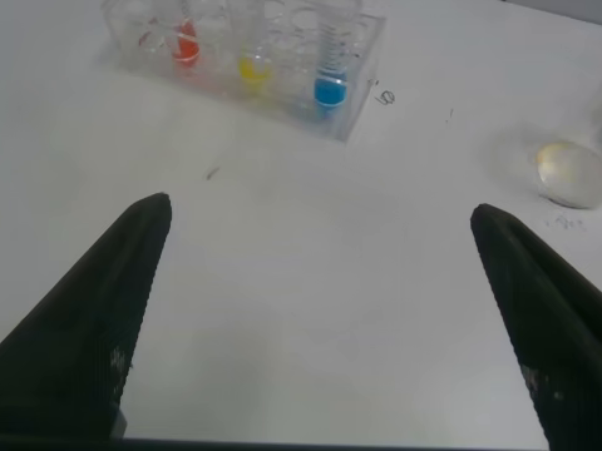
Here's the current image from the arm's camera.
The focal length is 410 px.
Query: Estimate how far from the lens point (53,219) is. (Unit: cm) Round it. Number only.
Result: 34
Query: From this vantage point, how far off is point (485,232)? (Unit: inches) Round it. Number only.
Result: 4
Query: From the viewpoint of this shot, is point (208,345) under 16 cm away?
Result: No.
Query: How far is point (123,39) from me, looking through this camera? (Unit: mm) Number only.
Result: 412
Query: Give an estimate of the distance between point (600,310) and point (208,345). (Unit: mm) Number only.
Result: 262
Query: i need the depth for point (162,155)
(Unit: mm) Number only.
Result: 370
